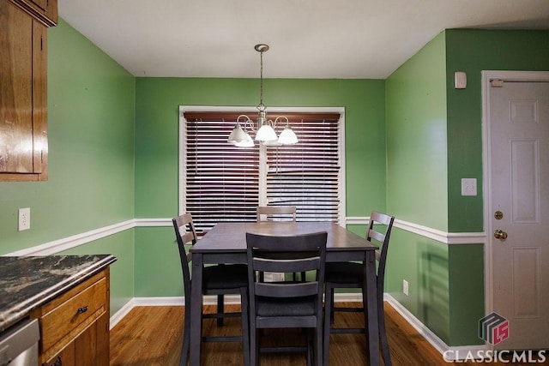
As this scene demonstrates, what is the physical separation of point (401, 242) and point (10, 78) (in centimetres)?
305

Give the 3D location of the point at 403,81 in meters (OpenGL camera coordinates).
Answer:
(1.27, 0.99, -2.78)

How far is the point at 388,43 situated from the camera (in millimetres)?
2387

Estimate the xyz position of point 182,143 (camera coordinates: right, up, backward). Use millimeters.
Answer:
(-1005, 430, -3088)

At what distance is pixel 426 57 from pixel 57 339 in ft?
9.75

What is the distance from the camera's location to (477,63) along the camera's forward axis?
2.16 metres

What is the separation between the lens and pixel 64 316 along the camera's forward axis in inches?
41.5

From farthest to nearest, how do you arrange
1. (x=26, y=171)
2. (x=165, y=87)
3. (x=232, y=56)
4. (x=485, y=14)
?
(x=165, y=87) > (x=232, y=56) > (x=485, y=14) > (x=26, y=171)

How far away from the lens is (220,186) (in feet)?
10.3

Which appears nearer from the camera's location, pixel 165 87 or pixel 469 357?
pixel 469 357

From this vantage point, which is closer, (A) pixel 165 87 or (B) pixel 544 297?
(B) pixel 544 297

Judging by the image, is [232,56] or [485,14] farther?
[232,56]

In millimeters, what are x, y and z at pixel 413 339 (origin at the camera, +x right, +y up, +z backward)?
(1144, -1296, -2338)

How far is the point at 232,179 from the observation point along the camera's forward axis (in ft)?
10.3

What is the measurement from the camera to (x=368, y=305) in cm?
178

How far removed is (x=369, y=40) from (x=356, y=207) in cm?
166

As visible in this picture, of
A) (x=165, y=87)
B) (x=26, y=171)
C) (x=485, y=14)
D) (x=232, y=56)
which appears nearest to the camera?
(x=26, y=171)

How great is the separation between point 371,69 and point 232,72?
4.72ft

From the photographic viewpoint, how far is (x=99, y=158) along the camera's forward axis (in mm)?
2441

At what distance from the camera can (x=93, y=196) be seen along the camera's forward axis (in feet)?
7.70

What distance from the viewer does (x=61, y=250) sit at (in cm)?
197

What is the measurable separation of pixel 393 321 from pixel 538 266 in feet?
4.00

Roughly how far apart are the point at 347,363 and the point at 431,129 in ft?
6.29
